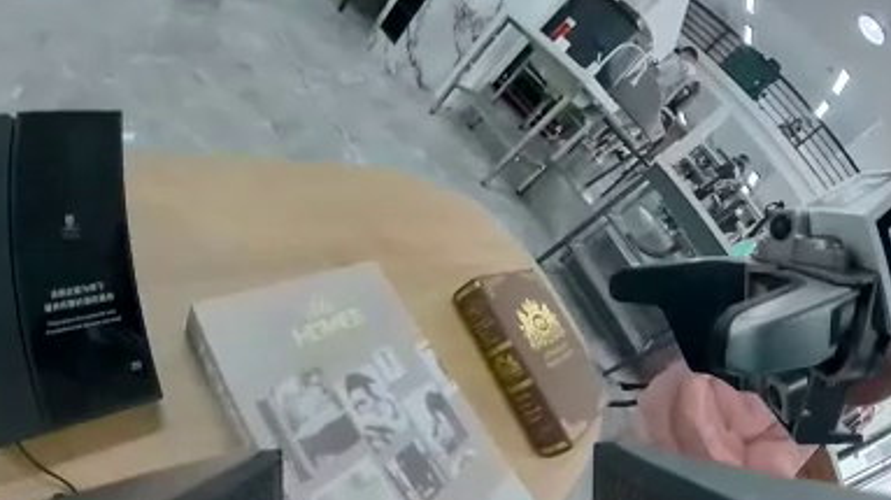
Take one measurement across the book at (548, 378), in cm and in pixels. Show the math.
Real size ≈ 21.2 cm
Opposite edges: (492, 276), (580, 435)
Apparent size = √((580 - 492)² + (435 - 276)²) = 182 px
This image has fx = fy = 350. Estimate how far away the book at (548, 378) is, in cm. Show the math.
Distance = focal length × real size / apparent size = 350 × 21.2 / 182 = 40.8 cm
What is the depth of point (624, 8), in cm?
168.9
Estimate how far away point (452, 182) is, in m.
1.671
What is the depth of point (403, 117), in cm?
178.1
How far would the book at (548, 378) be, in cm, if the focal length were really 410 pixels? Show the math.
Distance = focal length × real size / apparent size = 410 × 21.2 / 182 = 47.8 cm
